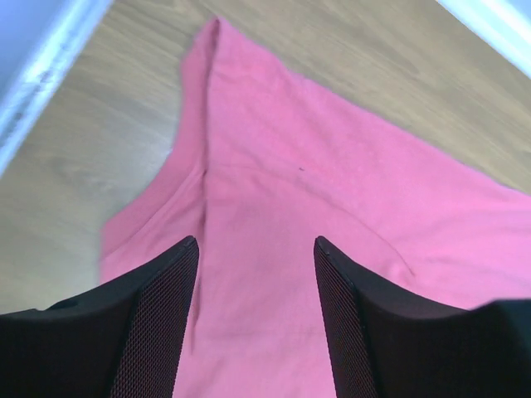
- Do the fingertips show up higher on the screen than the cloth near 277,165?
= No.
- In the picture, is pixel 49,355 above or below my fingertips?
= Below.
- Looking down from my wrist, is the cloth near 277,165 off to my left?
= No.
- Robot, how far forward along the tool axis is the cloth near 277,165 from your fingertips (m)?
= 0.133
